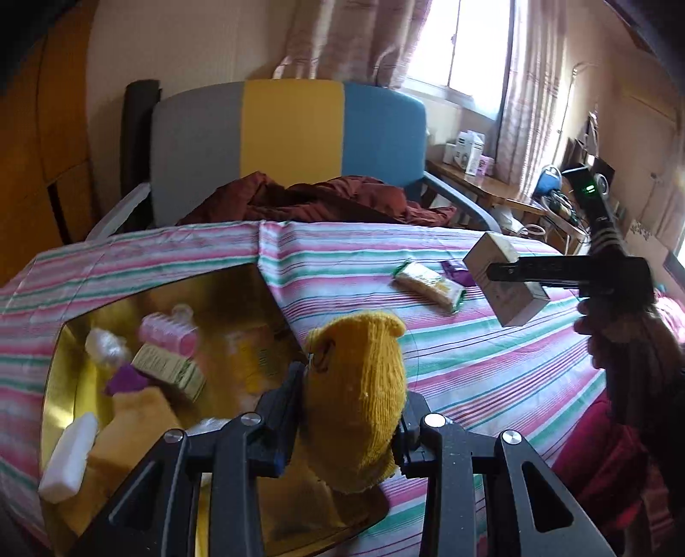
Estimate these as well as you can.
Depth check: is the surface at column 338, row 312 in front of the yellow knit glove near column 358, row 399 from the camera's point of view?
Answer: No
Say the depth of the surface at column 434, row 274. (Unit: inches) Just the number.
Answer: 15.0
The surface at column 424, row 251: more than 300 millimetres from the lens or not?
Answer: Yes
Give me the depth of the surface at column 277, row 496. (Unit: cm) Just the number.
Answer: 15.9
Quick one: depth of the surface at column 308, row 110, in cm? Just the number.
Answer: 77.6
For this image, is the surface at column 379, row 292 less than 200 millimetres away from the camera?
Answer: No
